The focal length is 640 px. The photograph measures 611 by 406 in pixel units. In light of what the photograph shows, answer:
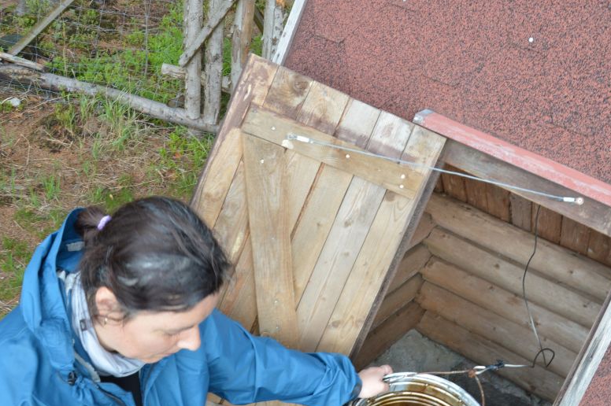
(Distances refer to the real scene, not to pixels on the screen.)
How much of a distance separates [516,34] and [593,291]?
7.22ft

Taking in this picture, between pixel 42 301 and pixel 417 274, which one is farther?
pixel 417 274

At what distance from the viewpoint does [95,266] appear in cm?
171

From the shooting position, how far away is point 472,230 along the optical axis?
446 centimetres

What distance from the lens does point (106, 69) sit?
5726mm

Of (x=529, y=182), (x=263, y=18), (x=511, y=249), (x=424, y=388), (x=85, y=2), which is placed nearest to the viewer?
(x=529, y=182)

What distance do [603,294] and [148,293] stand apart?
3346 millimetres

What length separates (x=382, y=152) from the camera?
2520mm

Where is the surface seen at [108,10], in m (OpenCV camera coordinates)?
(-2.06, -2.01, 6.97)

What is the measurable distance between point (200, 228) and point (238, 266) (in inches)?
40.9

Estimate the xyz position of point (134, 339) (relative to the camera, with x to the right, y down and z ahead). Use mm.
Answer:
(-453, 363, 1726)

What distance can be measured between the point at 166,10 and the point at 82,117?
2.20m

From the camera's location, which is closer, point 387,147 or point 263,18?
point 387,147

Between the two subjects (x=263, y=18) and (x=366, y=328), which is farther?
(x=263, y=18)

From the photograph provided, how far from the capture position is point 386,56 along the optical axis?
9.27 ft

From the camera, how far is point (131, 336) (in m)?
1.72

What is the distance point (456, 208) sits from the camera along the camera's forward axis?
448cm

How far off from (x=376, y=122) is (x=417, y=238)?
2.18 metres

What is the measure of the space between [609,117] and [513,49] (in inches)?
18.3

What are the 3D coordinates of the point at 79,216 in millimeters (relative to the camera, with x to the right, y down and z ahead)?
(-670, 42, 1964)

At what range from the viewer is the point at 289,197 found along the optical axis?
2.64m

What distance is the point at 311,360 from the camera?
8.01 ft

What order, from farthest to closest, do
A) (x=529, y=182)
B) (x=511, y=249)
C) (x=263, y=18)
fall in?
(x=263, y=18) > (x=511, y=249) > (x=529, y=182)
